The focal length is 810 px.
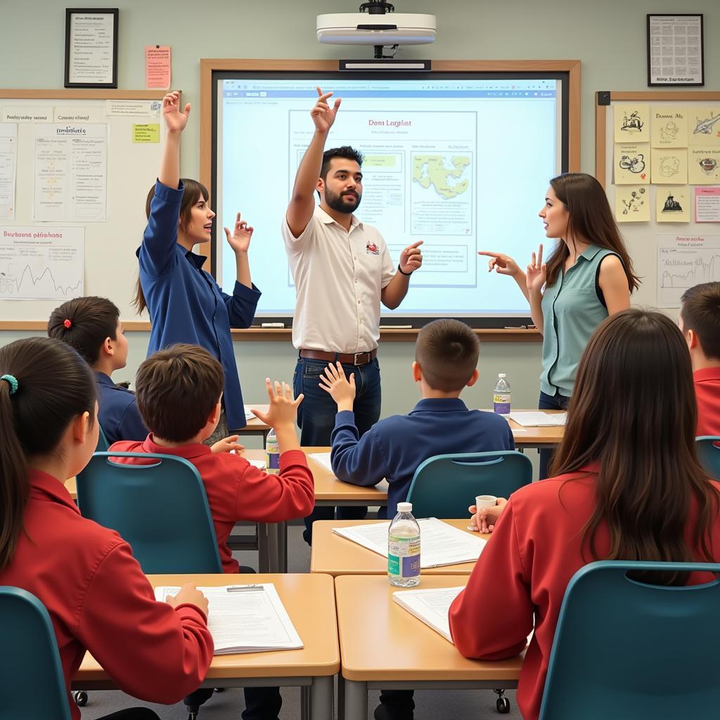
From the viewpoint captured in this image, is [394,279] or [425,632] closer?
[425,632]

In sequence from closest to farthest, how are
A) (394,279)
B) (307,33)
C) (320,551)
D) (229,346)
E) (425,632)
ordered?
(425,632) → (320,551) → (229,346) → (394,279) → (307,33)

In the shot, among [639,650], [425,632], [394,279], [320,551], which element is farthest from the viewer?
[394,279]

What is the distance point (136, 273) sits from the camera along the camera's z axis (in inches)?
183

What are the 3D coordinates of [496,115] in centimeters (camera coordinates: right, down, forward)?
(78, -139, 462)

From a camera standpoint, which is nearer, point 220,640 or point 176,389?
point 220,640

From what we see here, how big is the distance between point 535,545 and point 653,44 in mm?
4224

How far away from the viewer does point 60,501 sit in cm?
118

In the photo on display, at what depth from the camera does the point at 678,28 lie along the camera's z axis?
4609 millimetres

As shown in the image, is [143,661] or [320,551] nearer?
[143,661]

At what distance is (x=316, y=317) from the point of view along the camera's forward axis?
3.65m

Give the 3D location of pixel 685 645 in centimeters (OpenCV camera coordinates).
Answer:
(45, 40, 112)

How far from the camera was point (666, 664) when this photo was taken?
1.13 metres

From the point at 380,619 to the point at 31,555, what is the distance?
61 cm

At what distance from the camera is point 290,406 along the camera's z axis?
2.05 meters

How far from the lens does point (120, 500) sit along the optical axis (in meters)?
1.92

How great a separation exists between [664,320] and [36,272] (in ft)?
13.5

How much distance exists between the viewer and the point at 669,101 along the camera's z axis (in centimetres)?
463

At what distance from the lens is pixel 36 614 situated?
42.3 inches

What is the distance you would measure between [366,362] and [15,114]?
8.42 feet

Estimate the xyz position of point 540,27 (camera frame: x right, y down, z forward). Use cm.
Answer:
(102, -189, 459)

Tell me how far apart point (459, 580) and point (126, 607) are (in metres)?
0.73

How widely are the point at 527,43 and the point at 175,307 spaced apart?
2846mm
